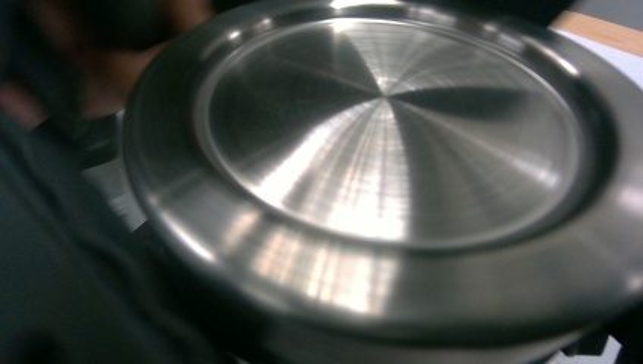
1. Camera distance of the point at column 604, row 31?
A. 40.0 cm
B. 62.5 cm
A
